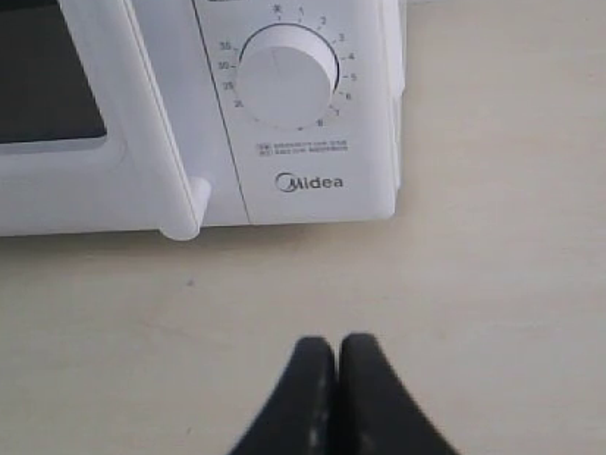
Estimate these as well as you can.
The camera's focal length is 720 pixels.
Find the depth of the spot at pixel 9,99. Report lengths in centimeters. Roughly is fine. around 37 cm
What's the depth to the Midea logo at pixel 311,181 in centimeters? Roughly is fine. around 37 cm
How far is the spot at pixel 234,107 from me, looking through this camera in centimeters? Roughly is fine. around 35 cm
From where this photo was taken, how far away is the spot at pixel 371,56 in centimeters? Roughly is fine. around 32 cm
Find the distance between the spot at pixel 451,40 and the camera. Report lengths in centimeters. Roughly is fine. around 58 cm
